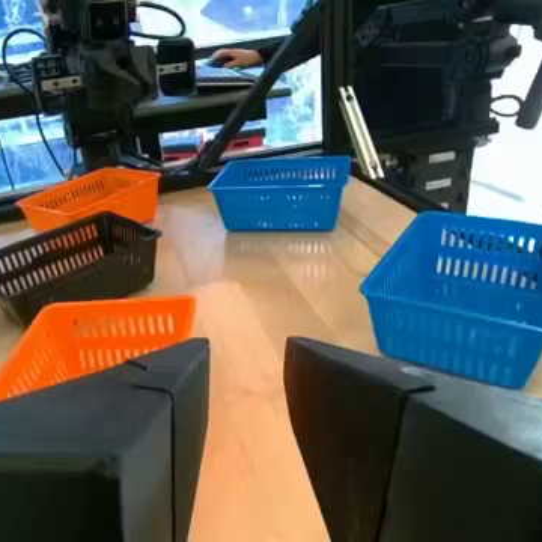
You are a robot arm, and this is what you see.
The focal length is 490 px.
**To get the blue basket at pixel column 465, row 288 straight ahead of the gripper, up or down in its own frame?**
down

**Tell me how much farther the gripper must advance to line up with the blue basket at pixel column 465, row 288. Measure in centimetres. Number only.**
29.2

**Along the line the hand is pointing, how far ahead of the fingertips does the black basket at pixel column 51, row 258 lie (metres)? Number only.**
0.386

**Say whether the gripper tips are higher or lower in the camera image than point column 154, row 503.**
higher

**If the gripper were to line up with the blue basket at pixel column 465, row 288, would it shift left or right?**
right

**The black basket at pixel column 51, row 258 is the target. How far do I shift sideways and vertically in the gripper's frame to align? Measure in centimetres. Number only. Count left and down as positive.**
(17.0, 10.1)

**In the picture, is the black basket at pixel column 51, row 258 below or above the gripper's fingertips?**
above

